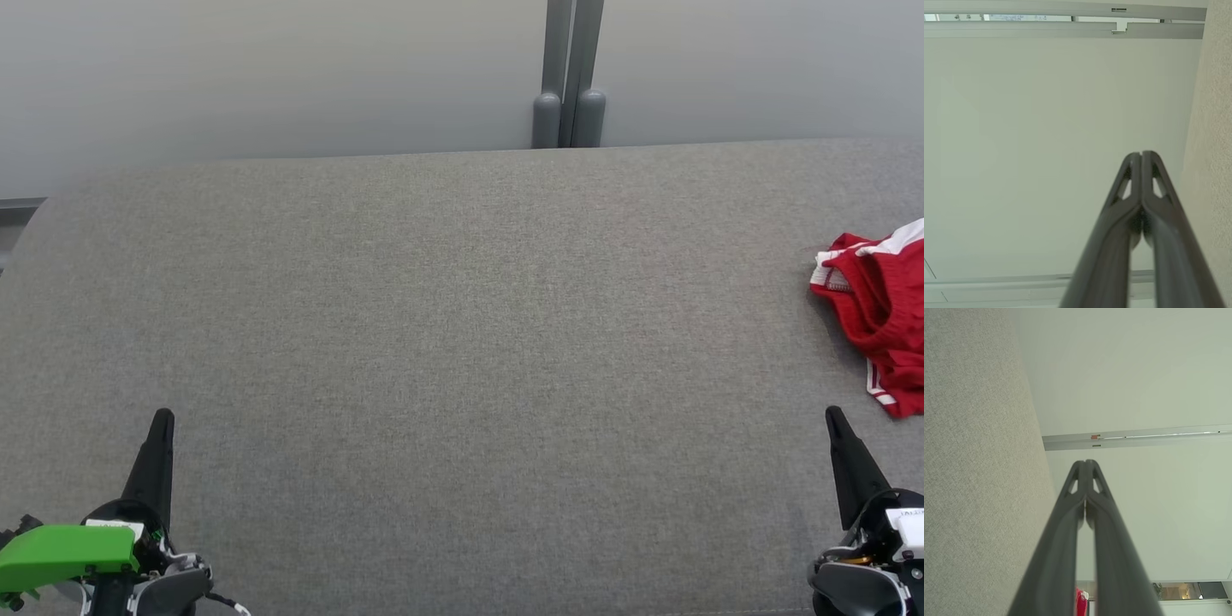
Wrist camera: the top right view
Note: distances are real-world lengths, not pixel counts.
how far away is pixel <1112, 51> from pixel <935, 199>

It comes to 0.731 m.

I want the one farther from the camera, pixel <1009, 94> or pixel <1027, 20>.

Pixel <1009, 94> is further away.

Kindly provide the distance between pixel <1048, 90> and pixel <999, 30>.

Approximately 0.184 m.

